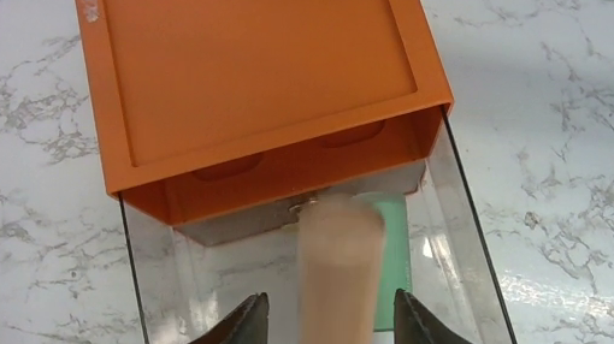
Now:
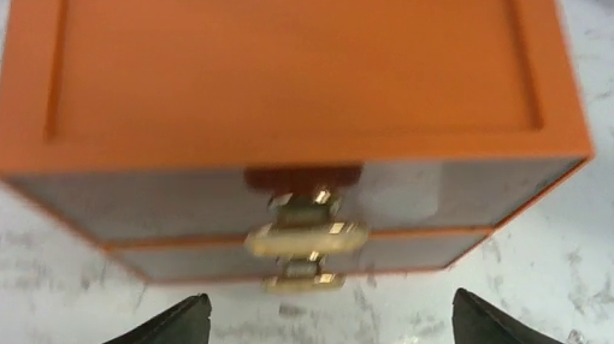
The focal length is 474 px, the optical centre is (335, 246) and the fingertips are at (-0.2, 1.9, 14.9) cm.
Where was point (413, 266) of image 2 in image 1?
[397, 194]
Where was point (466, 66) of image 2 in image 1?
[367, 58]
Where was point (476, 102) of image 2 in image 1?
[376, 82]
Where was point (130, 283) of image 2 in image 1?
[193, 249]
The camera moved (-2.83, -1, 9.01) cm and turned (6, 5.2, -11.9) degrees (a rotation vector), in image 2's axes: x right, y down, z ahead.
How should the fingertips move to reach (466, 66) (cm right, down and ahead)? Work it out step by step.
Match in image 1: (367, 58)
Lens distortion: small
Corrected for the turn = (367, 58) rotated by (-6, -5.2, 11.9) degrees = (355, 120)
Disparity in x = 355 - 466 = -111 px
Pixels from centre = 355 - 335 = 20 px
Depth = (focal length × move right - pixels from centre × move ahead) / disparity = (474 × (-2.83) - 20 × 9.01) / (-111) = (-1341.42 - 180.2) / (-111) = -1521.62 / (-111) = 13.7 cm
Right of the camera = (x - centre x) × depth / focal length = (466 - 335) × 13.7 / 474 = 3.8 cm
Down from the camera = (y - centre y) × depth / focal length = (66 - 246) × 13.7 / 474 = -5.2 cm
From the fingertips = (right, down, depth) - fingertips = (3.8, -5.2, 13.7) - (-0.2, 1.9, 14.9) = (4.0, -7.1, -1.2) cm
Between the fingers? no
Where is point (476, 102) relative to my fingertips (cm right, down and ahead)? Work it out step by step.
Match in image 1: (376, 82)
Lens distortion: small
Corrected for the turn = (376, 82) rotated by (-6, -5.2, 11.9) degrees = (359, 143)
Disparity in x = 359 - 476 = -117 px
Pixels from centre = 359 - 335 = 24 px
Depth = (focal length × move right - pixels from centre × move ahead) / disparity = (474 × (-2.83) - 24 × 9.01) / (-117) = (-1341.42 - 216.24) / (-117) = -1557.66 / (-117) = 13.3 cm
Right of the camera = (x - centre x) × depth / focal length = (476 - 335) × 13.3 / 474 = 4.0 cm
Down from the camera = (y - centre y) × depth / focal length = (102 - 246) × 13.3 / 474 = -4.0 cm
From the fingertips = (right, down, depth) - fingertips = (4.0, -4.0, 13.3) - (-0.2, 1.9, 14.9) = (4.2, -5.9, -1.6) cm
Between the fingers? no
